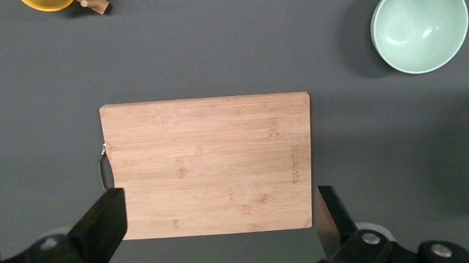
Operator: distance from fingertips to the wooden board at pixel 206,165? Answer in a sentence.
Robot: I estimate 37.8 cm.
